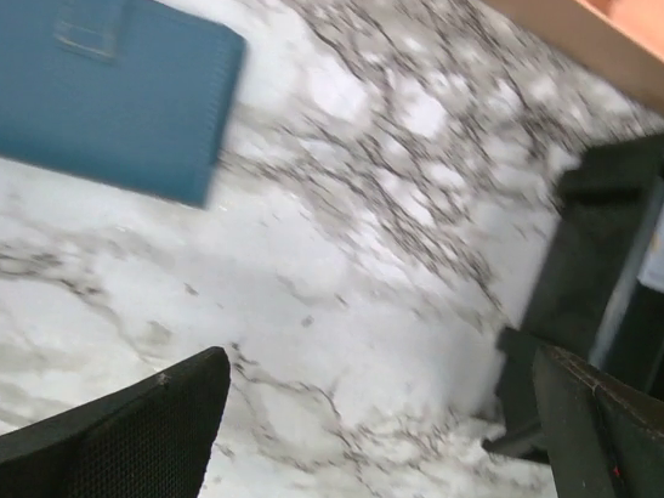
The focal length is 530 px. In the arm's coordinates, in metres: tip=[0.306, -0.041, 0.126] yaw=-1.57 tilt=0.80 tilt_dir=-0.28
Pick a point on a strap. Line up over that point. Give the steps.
Strap: pixel (85, 33)
Going straight down, the gripper lands at: (324, 304)
Offset right in the image ~ -0.092 m
Offset up in the image ~ 0.111 m
Image right, in the arm's axes = (cos(yaw), sin(yaw)) = (cos(-1.57), sin(-1.57)) = (0.001, -1.000)
Image up, in the arm's axes = (-sin(yaw), cos(yaw)) = (1.000, 0.001)
Move = offset right * image right + offset up * image up = -0.092 * (0.001, -1.000) + 0.111 * (1.000, 0.001) = (0.111, 0.092) m
Target = tip + move = (0.306, -0.041) + (0.111, 0.092) = (0.417, 0.051) m
Length of the move = sqrt(0.111**2 + 0.092**2) = 0.144 m
Lined up before moving (within 0.02 m)? 0.144 >= 0.02, so no
